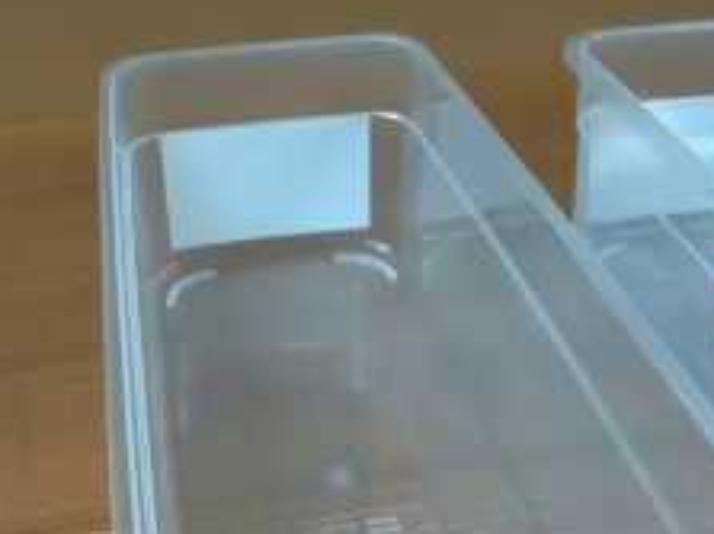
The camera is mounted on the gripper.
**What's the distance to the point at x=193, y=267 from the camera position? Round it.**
18 in

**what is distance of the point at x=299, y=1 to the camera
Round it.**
24 in

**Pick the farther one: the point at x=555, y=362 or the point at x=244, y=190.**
the point at x=244, y=190

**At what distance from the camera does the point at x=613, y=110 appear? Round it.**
16 in

